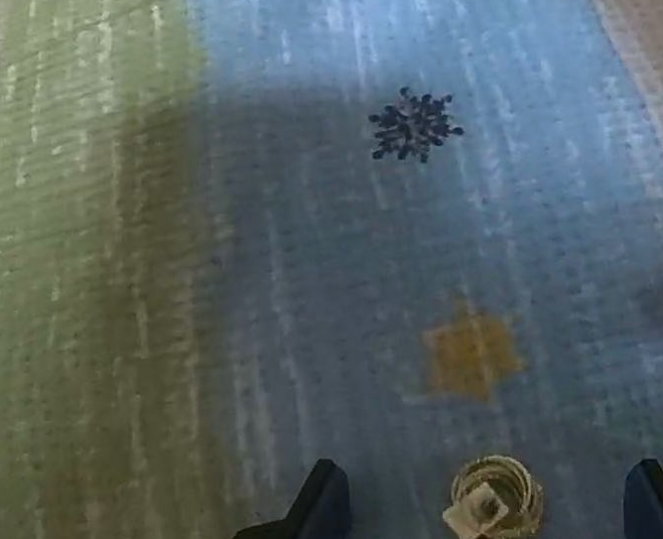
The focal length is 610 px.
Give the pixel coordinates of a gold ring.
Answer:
(495, 513)

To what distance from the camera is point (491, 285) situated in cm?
12.9

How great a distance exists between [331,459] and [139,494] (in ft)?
0.14

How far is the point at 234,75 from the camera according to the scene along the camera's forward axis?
0.521 ft

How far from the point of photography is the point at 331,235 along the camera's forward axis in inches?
5.51

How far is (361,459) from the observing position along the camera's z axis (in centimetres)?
12.0

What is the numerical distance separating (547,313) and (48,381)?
0.12 metres

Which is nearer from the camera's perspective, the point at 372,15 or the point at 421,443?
the point at 421,443

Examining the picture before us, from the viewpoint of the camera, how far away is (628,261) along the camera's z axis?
4.90 inches

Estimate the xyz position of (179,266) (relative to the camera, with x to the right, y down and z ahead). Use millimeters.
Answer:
(-36, -1, 142)

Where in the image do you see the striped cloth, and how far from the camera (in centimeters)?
(275, 117), 15.3 centimeters

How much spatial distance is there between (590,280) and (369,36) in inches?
3.41

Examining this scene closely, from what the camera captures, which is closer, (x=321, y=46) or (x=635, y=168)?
(x=635, y=168)

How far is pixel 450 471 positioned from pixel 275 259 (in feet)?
0.20

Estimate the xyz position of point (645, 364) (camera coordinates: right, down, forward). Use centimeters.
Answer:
(6.6, 2.0, 11.6)

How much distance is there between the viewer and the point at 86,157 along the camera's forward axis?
0.16 m

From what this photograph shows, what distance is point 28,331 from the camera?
142mm

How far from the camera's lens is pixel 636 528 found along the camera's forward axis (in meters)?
0.09

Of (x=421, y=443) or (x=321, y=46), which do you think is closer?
(x=421, y=443)
